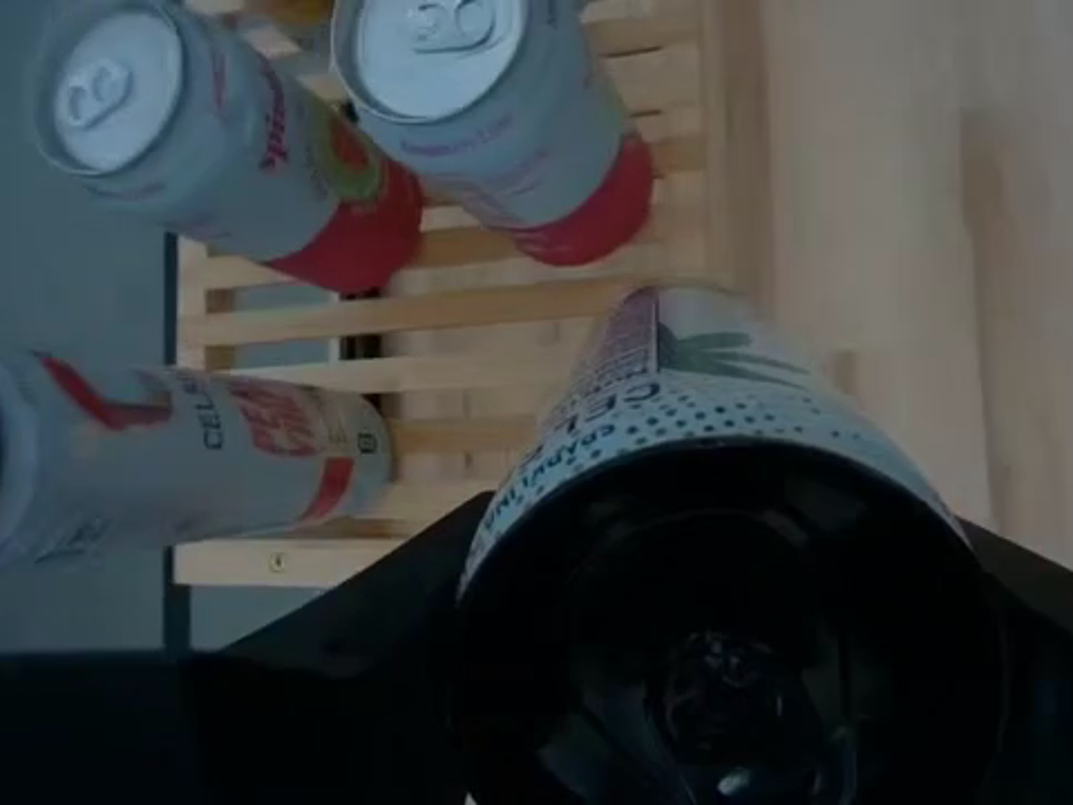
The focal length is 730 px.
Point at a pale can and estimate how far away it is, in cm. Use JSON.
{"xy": [92, 459], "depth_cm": 17.7}
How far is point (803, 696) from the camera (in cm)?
7.9
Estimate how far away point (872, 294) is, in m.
0.430
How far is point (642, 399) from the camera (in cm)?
8.7
